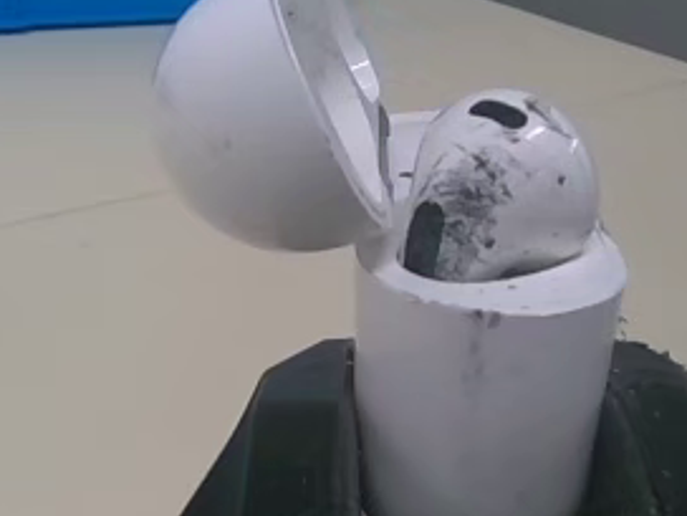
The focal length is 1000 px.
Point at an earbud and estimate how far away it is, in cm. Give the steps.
Position in the image: (506, 180)
Endpoints: (412, 187), (597, 187)
Size in the image = 597 - 412 = 185 px
Physical size ~ 1.4 cm
Depth = focal length * physical size / size in the image = 1000 * 1.4 / 185 = 7.6 cm
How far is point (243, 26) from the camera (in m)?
0.068
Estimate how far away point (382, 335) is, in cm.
7.3
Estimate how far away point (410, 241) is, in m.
0.073
